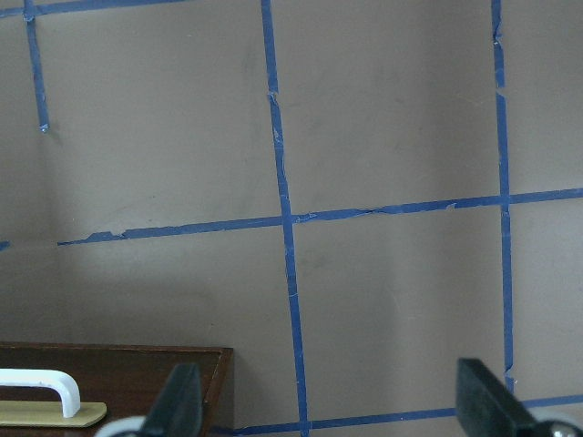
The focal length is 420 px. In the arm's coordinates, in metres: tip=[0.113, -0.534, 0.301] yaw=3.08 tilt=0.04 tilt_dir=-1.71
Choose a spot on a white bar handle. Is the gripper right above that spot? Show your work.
White bar handle: pixel (56, 380)
Spot straight below the gripper: (304, 257)
Error right in the picture ≈ -0.187 m
Error up in the picture ≈ -0.064 m
Picture right, in the arm's axes = (cos(yaw), sin(yaw)) = (cos(3.08), sin(3.08)) = (-0.998, 0.062)
Picture up, in the arm's axes = (-sin(yaw), cos(yaw)) = (-0.062, -0.998)
Move = error right * picture right + error up * picture up = -0.187 * (-0.998, 0.062) + (-0.064) * (-0.062, -0.998) = (0.191, 0.052) m
Target = tip + move = (0.113, -0.534) + (0.191, 0.052) = (0.304, -0.482) m
Distance to move = sqrt(0.191^2 + 0.052^2) = 0.198 m
Lined up (within 0.02 m)? 0.198 >= 0.02, so no
